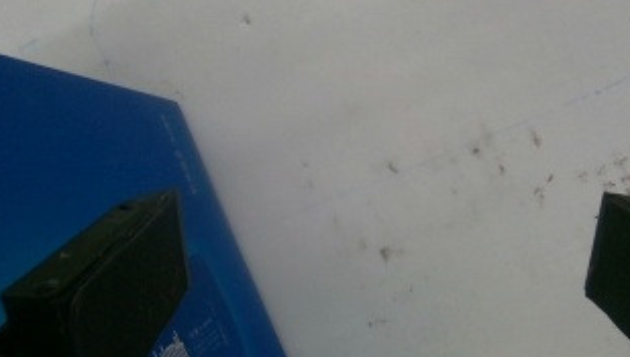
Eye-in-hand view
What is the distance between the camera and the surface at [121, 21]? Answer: 275mm.
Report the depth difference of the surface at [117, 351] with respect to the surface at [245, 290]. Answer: -181mm.
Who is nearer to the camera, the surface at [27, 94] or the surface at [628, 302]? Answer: The surface at [628, 302].
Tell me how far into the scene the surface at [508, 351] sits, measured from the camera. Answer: 242mm.
